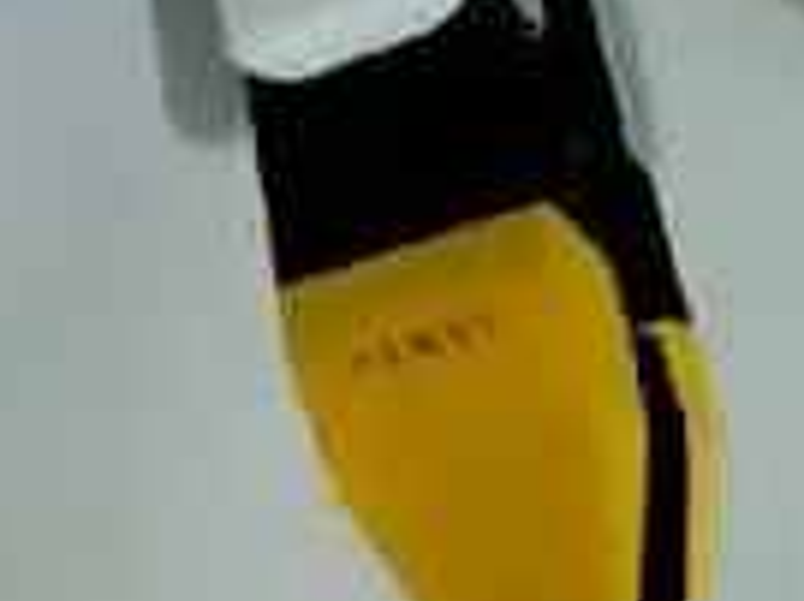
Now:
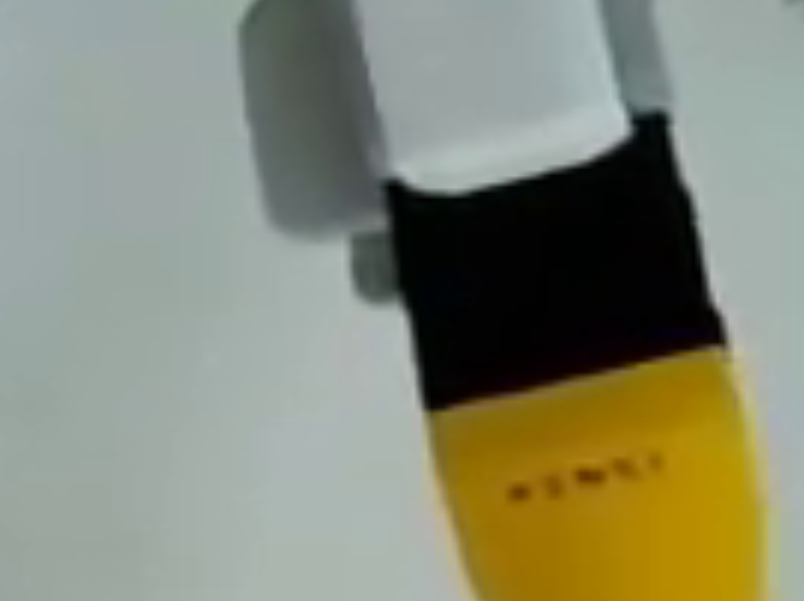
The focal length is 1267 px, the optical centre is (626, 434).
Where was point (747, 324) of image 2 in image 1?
[711, 301]
